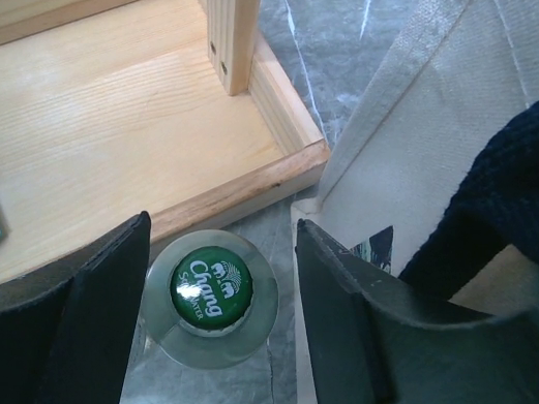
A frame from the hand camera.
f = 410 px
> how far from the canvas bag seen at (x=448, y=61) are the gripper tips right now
about 90 mm
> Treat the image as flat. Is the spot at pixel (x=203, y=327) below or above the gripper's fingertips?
below
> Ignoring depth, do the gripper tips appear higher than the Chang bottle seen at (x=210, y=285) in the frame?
yes
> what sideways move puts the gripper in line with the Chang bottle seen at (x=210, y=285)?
left: 3 mm
